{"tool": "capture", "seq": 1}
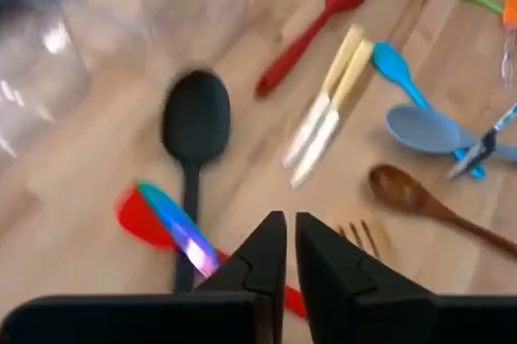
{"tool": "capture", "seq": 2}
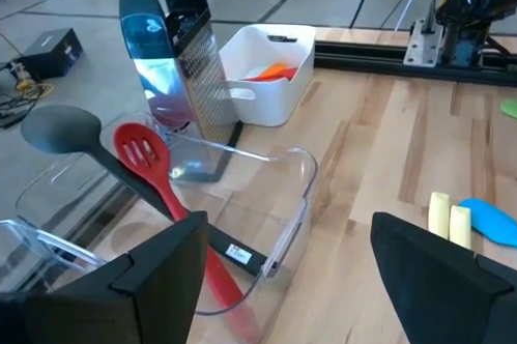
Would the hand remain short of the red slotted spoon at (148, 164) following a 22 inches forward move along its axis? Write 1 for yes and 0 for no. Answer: 0
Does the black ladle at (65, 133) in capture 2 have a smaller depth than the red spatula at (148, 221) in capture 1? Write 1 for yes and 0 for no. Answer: 0
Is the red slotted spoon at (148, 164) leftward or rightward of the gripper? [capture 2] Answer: left
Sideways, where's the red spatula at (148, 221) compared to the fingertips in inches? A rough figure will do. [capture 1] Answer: left 4
